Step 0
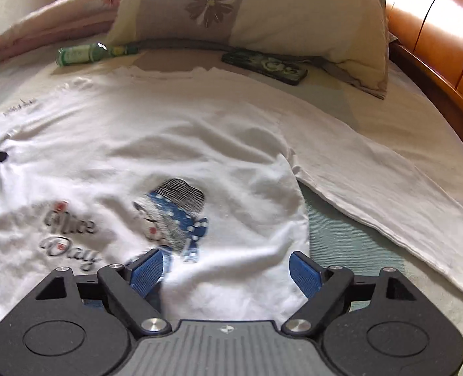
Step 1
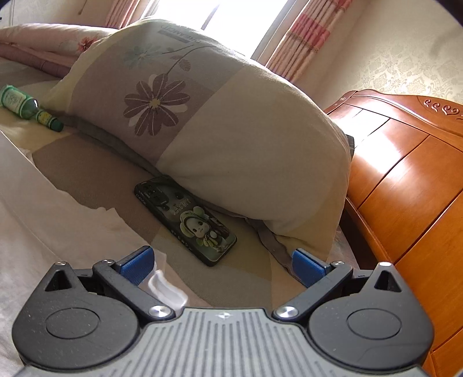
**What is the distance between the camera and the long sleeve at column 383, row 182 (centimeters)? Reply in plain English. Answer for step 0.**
The long sleeve at column 383, row 182 sits about 24.0 cm away.

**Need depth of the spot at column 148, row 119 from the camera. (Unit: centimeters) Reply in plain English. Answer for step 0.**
Approximately 29.2 cm.

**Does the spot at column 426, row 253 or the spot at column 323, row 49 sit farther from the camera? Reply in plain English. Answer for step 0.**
the spot at column 323, row 49

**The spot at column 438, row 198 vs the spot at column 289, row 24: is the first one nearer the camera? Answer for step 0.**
yes

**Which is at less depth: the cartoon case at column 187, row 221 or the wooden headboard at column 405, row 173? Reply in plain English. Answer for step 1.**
Pretty sure it's the cartoon case.

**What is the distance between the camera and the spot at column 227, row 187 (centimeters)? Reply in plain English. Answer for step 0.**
The spot at column 227, row 187 sits about 22.3 cm away.

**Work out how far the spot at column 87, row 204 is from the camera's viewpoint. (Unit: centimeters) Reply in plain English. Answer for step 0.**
19.8 cm or so.

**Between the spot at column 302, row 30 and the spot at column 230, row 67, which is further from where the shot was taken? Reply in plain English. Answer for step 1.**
That's the spot at column 302, row 30.

